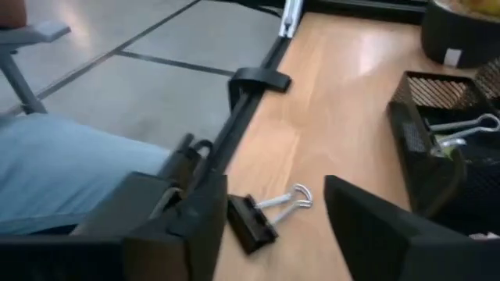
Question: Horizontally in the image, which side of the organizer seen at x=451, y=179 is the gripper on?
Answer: Left

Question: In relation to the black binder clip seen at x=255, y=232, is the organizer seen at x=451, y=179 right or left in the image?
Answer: Right

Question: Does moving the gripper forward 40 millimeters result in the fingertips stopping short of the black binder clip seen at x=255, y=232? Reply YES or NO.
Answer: NO

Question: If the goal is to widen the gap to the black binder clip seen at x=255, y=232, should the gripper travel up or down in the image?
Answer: Up

